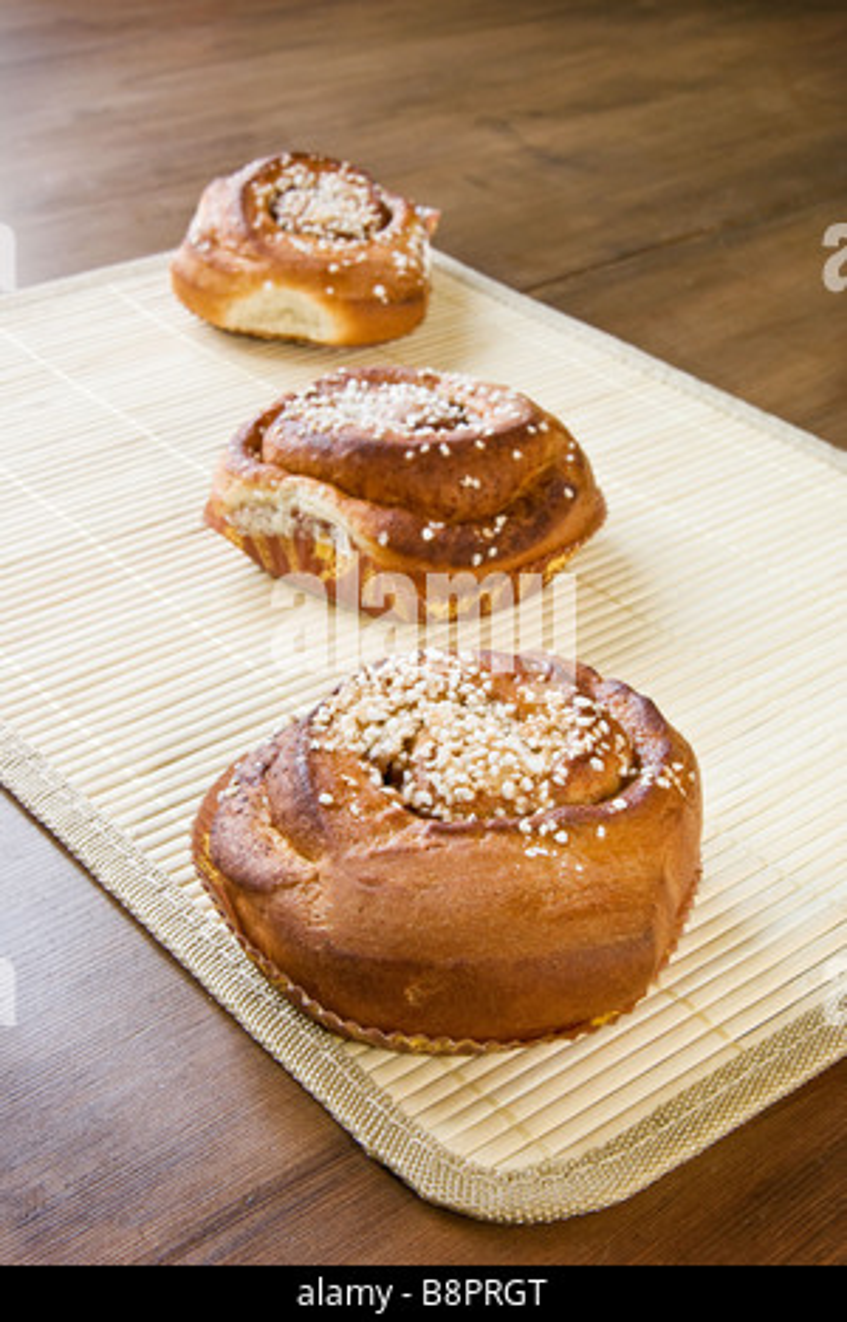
Can you estimate how wide the golden brown bun located at x=461, y=851 actually is? [mm] Tell me briefly. About 100 millimetres.
How far away from the viewer does the golden brown bun located at x=461, y=851 sit? [mm] Tell me briefly. Approximately 457 millimetres.
